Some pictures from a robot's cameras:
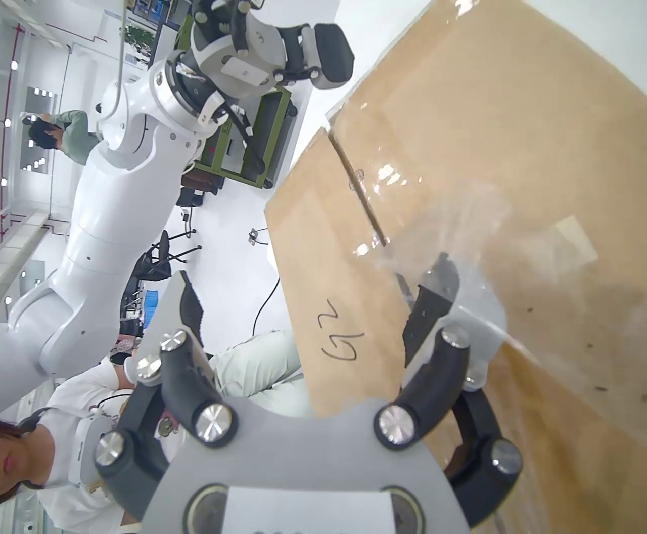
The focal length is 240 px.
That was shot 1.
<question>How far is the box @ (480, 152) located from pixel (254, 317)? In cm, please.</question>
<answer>approx 179 cm</answer>
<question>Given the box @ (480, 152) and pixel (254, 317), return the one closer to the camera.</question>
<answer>The box @ (480, 152), by the look of it.</answer>
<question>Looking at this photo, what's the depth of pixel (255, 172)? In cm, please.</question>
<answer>Estimated at 169 cm.</answer>
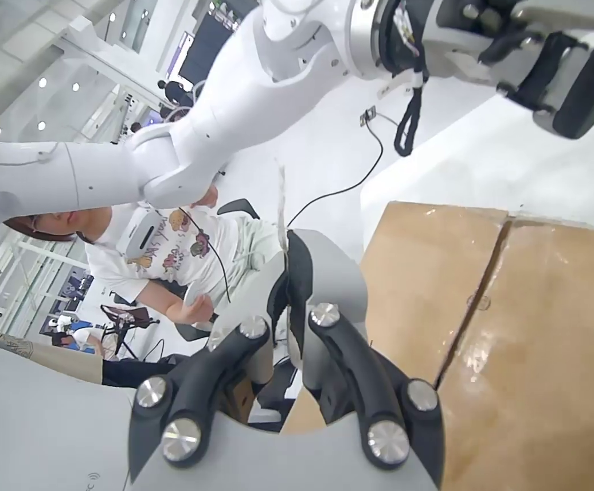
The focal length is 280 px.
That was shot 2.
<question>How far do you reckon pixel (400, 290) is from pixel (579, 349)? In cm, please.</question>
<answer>Just about 12 cm.</answer>
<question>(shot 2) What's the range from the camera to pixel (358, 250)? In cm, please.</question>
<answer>It's 133 cm away.</answer>
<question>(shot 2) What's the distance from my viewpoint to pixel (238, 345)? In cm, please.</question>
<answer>Its depth is about 8 cm.</answer>
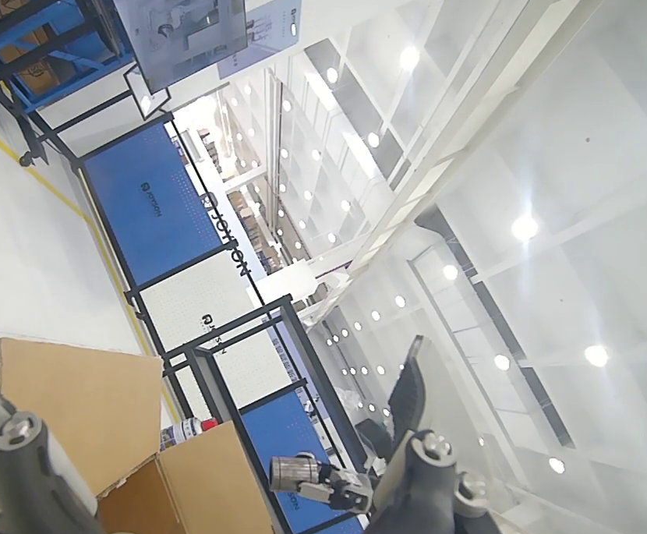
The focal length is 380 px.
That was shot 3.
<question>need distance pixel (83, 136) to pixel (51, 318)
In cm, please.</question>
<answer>Straight line: 247 cm.</answer>
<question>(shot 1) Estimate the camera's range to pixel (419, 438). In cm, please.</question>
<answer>It's about 5 cm away.</answer>
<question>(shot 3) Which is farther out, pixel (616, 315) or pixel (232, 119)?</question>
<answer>Pixel (232, 119).</answer>
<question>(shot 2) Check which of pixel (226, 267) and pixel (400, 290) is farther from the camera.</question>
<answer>Pixel (226, 267) is farther.</answer>
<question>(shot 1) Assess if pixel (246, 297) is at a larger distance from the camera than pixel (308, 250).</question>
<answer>Yep</answer>
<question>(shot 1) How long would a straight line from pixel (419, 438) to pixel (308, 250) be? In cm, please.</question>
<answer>Around 17 cm.</answer>
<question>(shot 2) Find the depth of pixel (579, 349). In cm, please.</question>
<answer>Around 13 cm.</answer>
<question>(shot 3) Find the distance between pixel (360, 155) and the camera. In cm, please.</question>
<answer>Roughly 667 cm from the viewpoint.</answer>
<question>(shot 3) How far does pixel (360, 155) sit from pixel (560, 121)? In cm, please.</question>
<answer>It's about 259 cm.</answer>
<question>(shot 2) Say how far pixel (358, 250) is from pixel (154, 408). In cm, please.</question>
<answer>Just about 131 cm.</answer>
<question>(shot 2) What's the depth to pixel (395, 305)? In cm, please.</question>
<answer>Approximately 23 cm.</answer>
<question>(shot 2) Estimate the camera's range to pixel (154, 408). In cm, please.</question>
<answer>Roughly 6 cm.</answer>
